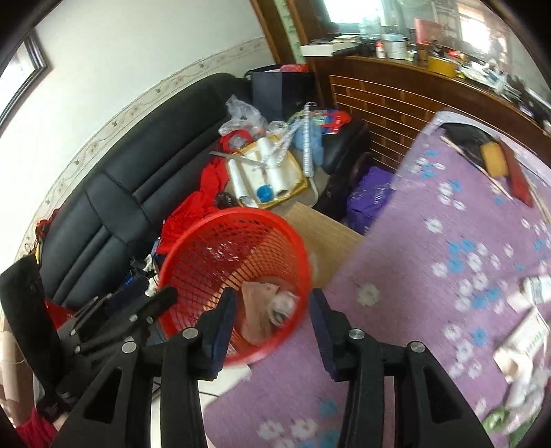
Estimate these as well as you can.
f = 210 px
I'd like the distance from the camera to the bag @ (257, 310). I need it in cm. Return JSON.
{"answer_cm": 37.2}
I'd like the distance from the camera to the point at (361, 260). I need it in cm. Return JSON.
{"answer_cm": 24.1}
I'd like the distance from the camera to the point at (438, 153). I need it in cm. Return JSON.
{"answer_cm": 28.5}
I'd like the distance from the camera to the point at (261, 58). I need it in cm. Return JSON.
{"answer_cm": 105.2}
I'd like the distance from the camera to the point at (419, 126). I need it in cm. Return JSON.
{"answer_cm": 59.4}
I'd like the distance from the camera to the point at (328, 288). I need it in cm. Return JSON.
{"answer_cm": 23.8}
